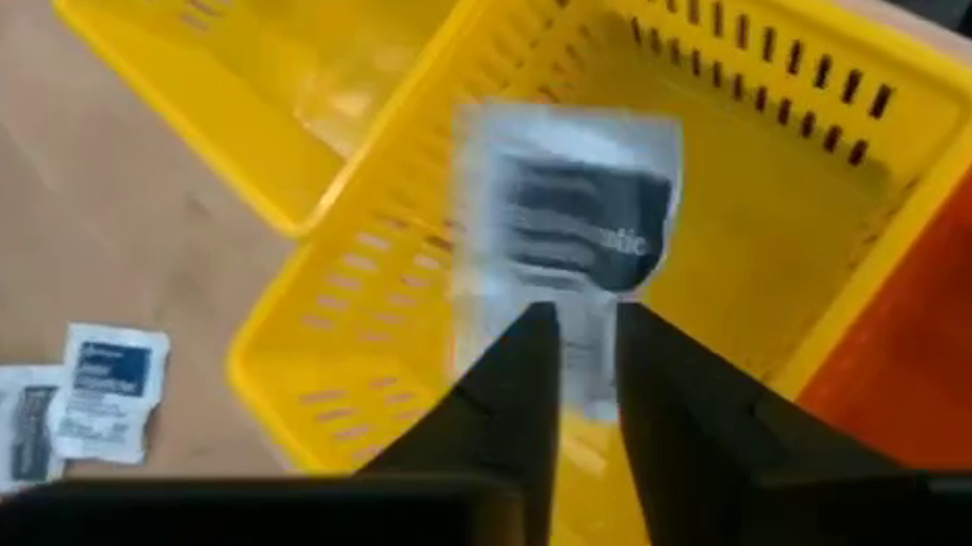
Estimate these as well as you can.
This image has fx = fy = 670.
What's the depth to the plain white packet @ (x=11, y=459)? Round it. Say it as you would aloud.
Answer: twenty-seven centimetres
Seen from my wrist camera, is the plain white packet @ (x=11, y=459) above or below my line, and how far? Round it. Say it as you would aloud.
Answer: thirteen centimetres down
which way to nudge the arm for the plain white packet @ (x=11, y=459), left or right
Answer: left
